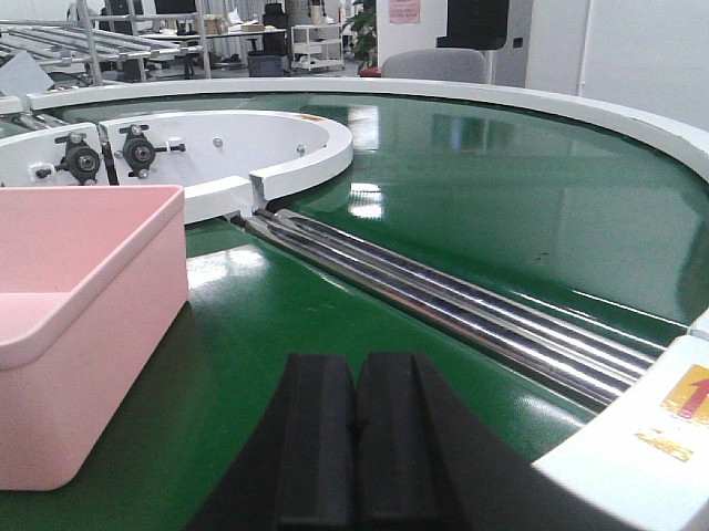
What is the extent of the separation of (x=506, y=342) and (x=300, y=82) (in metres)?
1.28

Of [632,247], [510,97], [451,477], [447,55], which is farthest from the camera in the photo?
[447,55]

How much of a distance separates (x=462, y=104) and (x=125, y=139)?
73.9 cm

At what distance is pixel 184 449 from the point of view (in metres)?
0.33

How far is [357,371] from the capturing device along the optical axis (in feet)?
1.29

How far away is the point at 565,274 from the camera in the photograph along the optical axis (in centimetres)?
51.0

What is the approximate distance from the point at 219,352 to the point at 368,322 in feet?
0.39

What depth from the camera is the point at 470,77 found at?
1.86 metres

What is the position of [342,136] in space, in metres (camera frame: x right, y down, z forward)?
(-0.018, -0.179, 0.882)

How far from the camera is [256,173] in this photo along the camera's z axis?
0.70m

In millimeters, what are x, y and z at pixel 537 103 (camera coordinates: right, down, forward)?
(395, -311, 1186)

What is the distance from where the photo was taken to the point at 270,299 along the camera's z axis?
19.16 inches

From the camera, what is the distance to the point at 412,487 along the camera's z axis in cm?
8.0

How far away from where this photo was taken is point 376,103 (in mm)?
1350

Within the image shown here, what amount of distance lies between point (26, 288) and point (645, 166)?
0.79m

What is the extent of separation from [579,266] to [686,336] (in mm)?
154

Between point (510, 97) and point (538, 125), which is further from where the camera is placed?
point (510, 97)

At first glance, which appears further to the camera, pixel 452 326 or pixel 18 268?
pixel 18 268

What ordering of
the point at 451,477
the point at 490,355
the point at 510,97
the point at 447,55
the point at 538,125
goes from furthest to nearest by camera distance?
the point at 447,55 > the point at 510,97 > the point at 538,125 > the point at 490,355 > the point at 451,477

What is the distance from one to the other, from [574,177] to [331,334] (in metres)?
0.49

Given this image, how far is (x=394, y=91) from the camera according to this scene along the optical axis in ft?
4.77

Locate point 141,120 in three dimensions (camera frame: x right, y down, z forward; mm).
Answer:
(-413, -249, 1070)

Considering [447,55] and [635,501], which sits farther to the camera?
[447,55]
